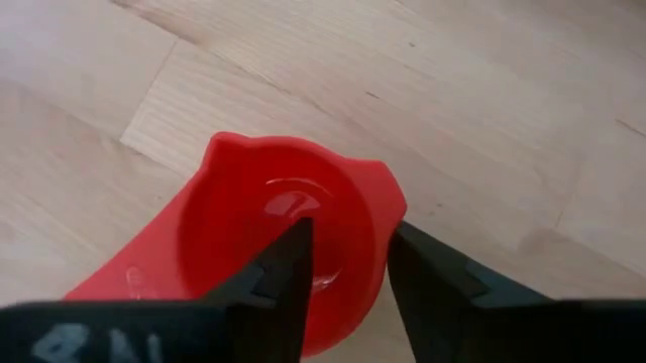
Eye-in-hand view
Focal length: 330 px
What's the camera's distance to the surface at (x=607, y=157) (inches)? around 5 inches
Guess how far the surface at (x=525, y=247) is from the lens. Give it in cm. around 12 centimetres
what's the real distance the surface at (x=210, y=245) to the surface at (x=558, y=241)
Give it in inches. around 5 inches
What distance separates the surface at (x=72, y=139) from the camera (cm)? around 13 centimetres
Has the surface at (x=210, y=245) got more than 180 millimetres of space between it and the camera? no
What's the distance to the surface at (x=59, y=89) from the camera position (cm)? around 13 centimetres
